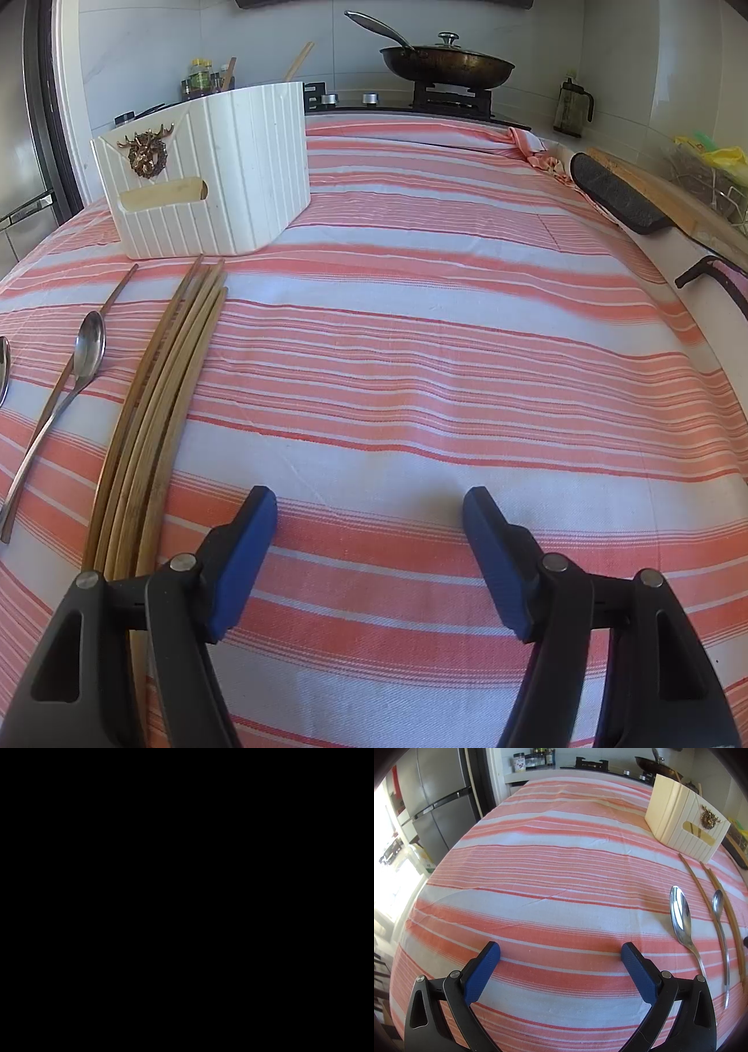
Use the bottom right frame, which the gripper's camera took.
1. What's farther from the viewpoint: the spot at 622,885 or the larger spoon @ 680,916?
The spot at 622,885 is the more distant one.
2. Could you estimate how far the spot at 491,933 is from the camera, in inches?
Close to 4.5 in.
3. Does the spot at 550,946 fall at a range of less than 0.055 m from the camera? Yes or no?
no
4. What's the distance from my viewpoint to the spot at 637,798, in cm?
34.7 cm from the camera.
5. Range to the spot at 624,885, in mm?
143 mm, roughly.
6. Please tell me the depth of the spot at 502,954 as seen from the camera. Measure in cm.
I'd say 10.6 cm.
